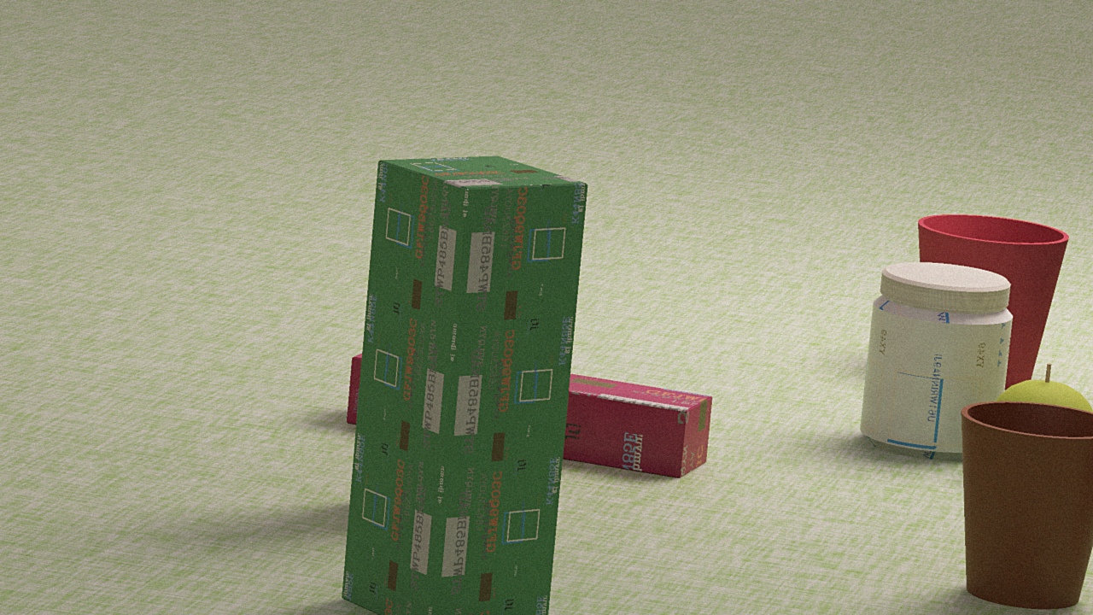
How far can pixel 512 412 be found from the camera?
229.6cm

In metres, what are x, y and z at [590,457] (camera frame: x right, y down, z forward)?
(0.024, 0.081, 2.675)

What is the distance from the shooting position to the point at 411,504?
7.542 feet

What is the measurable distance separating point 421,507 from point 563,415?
3.19 inches

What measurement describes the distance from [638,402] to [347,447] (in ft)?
0.52

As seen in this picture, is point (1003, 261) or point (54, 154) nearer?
point (1003, 261)

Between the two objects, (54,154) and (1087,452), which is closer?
(1087,452)

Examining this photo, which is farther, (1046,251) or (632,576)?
(1046,251)

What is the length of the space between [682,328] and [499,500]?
2.548ft

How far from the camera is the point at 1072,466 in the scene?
2.43 meters

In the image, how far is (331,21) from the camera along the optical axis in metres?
4.26

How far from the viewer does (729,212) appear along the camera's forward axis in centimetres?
349.5

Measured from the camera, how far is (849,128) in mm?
3926

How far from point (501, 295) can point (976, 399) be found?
54.7 cm

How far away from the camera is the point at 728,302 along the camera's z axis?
124.54 inches

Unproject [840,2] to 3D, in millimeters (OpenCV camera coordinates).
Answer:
(278, -288, 4687)

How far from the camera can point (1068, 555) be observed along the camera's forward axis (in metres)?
2.44
